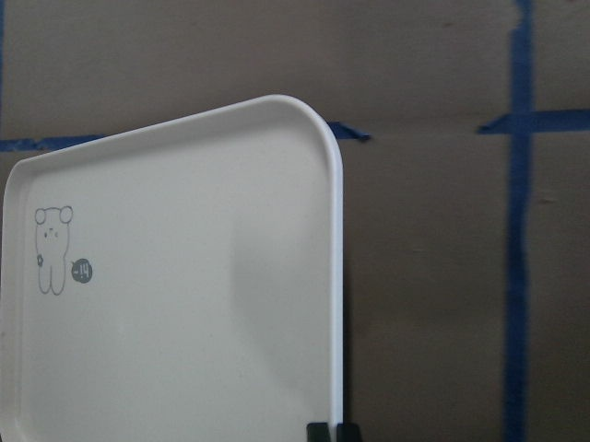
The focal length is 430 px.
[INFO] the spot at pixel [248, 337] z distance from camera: 21 centimetres.
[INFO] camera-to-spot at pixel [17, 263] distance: 32 centimetres.
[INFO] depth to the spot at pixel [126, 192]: 26 centimetres.
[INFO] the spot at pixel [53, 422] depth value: 29 centimetres.
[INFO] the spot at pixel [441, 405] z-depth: 21 centimetres.
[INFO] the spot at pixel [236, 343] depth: 21 centimetres.
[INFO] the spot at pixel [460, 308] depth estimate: 21 centimetres.
